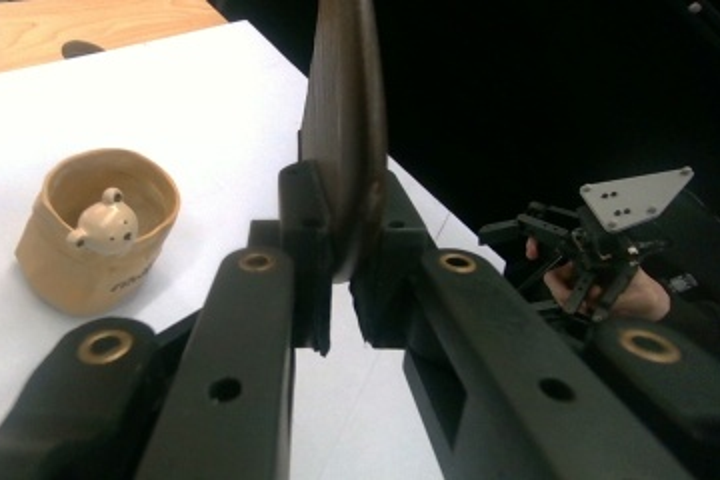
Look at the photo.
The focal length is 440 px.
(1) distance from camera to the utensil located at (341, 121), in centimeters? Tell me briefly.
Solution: The distance from the camera to the utensil located at (341, 121) is 8.0 centimeters.
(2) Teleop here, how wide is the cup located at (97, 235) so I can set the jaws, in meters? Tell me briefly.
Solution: In reality, the cup located at (97, 235) is 0.071 meters wide.
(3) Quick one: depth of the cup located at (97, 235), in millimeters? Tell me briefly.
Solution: In camera coordinates, the cup located at (97, 235) has a depth of 209 millimeters.
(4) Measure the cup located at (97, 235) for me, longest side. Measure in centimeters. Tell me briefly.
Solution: A ruler laid along the cup located at (97, 235) would read about 10.5 centimeters.
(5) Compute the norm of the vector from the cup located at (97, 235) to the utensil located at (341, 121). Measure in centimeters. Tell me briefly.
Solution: Between the cup located at (97, 235) and the utensil located at (341, 121), the distance is 16.8 centimeters.
